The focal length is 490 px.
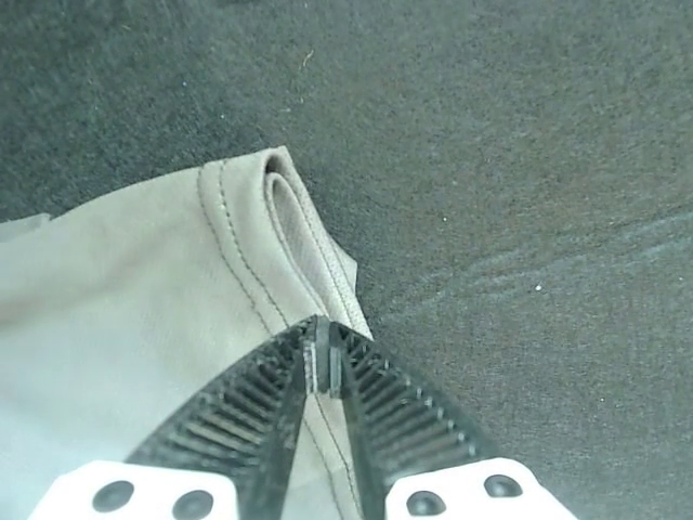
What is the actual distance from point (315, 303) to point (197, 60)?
0.083 metres

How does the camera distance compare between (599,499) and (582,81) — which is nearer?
(582,81)

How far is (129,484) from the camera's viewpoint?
7.5cm

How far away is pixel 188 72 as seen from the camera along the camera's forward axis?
152 mm

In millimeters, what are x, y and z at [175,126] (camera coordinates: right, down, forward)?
(-52, -40, 156)

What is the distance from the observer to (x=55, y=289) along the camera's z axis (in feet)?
0.480

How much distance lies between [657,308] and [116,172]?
190 millimetres

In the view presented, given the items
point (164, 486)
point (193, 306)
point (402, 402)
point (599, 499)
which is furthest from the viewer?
point (599, 499)

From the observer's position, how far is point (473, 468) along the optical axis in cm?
7.9

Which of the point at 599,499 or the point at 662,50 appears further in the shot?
the point at 599,499

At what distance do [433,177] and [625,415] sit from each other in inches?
4.59

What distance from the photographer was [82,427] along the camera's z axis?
0.160m

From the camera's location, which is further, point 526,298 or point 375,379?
point 526,298

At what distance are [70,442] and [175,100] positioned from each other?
4.58 inches

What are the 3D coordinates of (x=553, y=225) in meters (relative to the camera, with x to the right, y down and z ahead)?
(0.071, -0.009, 0.164)

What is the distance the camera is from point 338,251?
16.0cm

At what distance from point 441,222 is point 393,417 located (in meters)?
0.085

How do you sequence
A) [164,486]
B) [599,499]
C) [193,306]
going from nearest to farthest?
[164,486] → [193,306] → [599,499]

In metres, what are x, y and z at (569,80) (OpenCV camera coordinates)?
(0.070, -0.053, 0.152)

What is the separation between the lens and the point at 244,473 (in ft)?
0.267

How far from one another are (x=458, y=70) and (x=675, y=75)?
0.068m

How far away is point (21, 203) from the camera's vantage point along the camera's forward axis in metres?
0.164

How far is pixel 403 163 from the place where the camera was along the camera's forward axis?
0.159 meters
